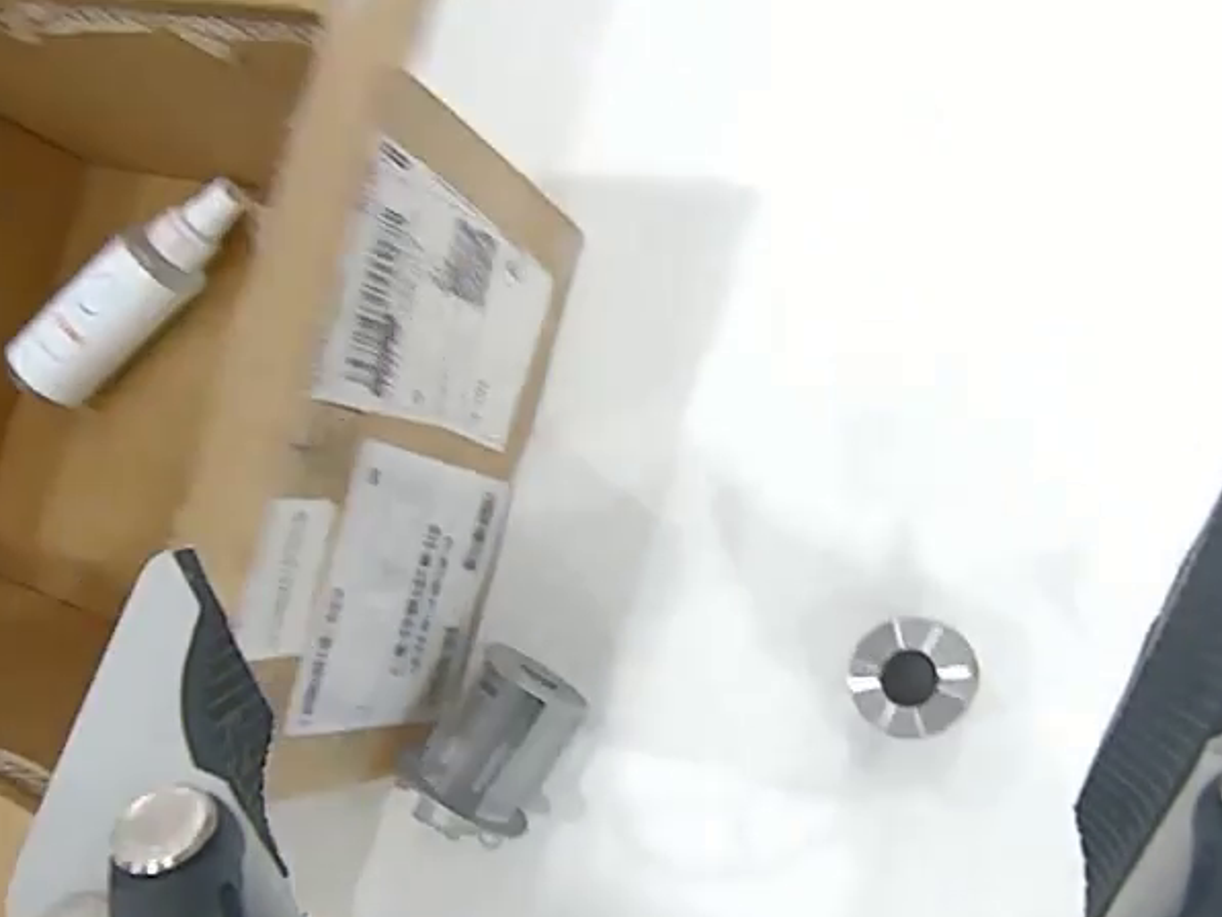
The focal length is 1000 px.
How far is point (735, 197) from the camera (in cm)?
41.1
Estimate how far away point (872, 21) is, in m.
0.402
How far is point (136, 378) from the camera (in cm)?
48.5
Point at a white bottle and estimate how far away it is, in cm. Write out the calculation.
Location: (146, 273)
Edges: (28, 391), (234, 185)
Apparent span = sqrt((234 - 28)^2 + (391 - 185)^2) = 291 px
Physical span ≈ 13.4 cm
Distance from the camera = focal length * physical span / apparent span = 1000 * 13.4 / 291 = 46.0 cm
